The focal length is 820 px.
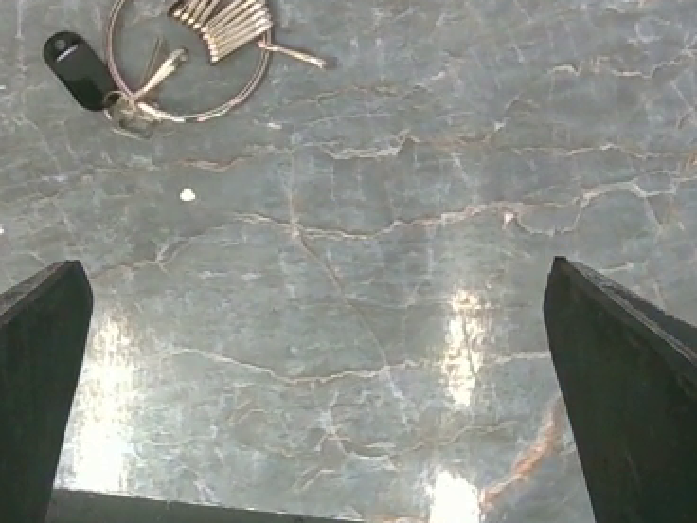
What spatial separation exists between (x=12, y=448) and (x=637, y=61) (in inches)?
14.16

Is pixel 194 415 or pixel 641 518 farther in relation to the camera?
pixel 194 415

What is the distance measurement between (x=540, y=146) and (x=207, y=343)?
189 millimetres

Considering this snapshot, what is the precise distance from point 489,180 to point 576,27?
0.287ft

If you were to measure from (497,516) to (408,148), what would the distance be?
7.10 inches

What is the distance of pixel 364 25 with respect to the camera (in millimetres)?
399

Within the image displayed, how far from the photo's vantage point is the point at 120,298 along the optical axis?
406 mm

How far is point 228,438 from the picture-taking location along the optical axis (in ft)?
1.33

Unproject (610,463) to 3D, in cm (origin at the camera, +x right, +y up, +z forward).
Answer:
(3.7, -2.9, 12.0)

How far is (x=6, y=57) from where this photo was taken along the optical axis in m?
0.41

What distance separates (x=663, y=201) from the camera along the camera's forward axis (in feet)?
1.30

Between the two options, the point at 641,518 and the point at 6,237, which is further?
the point at 6,237

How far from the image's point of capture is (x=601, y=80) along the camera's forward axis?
15.58 inches

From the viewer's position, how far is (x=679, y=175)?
395 millimetres

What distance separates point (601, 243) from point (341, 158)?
132mm

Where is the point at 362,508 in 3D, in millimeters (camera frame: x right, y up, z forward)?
(6, -117, 403)

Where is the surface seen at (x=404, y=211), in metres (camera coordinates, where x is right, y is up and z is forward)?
(0.027, 0.025, 0.400)

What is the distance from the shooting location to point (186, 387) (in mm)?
405

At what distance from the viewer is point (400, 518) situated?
1.322 feet

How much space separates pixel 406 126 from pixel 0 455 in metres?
0.31

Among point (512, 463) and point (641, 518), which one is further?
point (512, 463)
